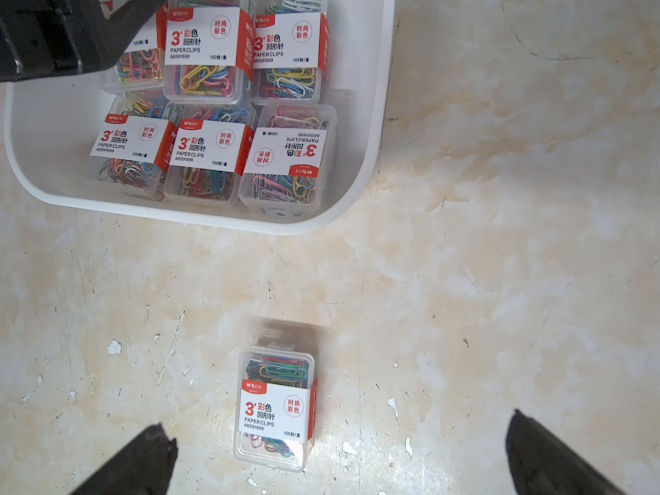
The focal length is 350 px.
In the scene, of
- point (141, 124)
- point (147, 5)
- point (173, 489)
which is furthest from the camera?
point (173, 489)

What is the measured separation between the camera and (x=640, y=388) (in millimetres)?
203

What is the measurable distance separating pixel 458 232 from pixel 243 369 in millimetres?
167

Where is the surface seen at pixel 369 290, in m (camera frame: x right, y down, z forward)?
(0.028, 0.028, 0.243)

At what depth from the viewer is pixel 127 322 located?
0.946ft

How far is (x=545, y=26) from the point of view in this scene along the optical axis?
219mm

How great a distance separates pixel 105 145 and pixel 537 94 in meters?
0.294

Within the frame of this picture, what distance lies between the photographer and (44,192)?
0.230m

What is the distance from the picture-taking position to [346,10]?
24.1 cm

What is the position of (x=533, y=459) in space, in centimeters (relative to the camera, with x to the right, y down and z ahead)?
(5.0, 4.8, 8.4)

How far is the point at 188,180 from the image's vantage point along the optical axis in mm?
247

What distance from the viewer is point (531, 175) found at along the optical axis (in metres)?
0.219

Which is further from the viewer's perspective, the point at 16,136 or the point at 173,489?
the point at 173,489

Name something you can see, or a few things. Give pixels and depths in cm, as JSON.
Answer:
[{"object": "paper clips", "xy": [208, 40], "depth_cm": 22.1}]

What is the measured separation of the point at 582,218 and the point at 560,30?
0.113 m

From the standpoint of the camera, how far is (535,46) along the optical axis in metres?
0.220

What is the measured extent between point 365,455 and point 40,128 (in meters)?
0.313

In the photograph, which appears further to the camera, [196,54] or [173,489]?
[173,489]
